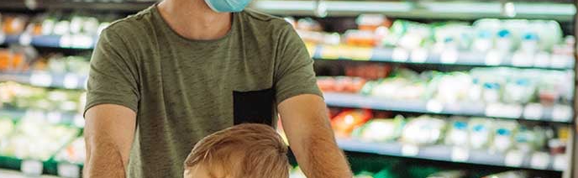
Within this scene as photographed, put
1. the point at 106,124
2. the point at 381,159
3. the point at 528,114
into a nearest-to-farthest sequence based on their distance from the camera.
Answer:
1. the point at 106,124
2. the point at 528,114
3. the point at 381,159

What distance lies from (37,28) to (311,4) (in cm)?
201

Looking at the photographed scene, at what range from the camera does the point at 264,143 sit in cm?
180

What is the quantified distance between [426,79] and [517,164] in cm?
81

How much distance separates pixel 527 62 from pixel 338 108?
54.5 inches

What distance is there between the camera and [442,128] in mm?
5369

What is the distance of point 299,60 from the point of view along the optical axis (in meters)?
2.18

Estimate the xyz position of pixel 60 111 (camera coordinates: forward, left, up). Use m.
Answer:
(6.29, 1.44, -0.14)

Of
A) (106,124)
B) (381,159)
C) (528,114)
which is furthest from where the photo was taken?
(381,159)

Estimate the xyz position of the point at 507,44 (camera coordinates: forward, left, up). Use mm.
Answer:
(5076, -1100, 222)

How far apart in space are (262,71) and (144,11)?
287 millimetres

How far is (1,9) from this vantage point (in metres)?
7.03

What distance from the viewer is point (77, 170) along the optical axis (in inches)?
237

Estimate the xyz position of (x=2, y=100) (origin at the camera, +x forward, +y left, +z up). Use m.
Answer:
(6.53, 1.87, -0.07)

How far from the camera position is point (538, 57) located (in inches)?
195

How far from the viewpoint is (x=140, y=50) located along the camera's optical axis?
6.74 ft

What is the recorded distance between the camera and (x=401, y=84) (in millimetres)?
5476

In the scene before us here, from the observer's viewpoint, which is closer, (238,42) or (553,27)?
(238,42)

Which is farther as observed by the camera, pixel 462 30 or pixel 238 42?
pixel 462 30

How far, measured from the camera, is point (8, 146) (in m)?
6.39

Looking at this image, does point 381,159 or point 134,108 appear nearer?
point 134,108

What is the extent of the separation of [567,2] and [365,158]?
166 centimetres

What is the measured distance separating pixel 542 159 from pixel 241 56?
10.1 feet
